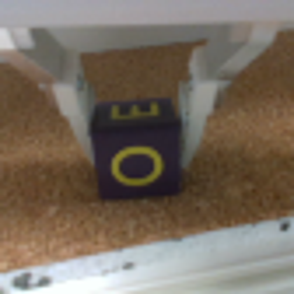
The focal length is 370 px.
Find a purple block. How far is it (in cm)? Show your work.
Location: (134, 145)
Edges: (134, 104), (140, 195)
Apparent span = √((140 − 134)² + (195 − 104)²) = 91 px
Real span ≈ 4.1 cm
Distance from the camera = focal length × real span / apparent span = 370 × 4.1 / 91 = 16.7 cm
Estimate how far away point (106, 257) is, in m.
0.139
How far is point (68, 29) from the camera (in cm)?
41.4
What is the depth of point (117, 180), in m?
0.155
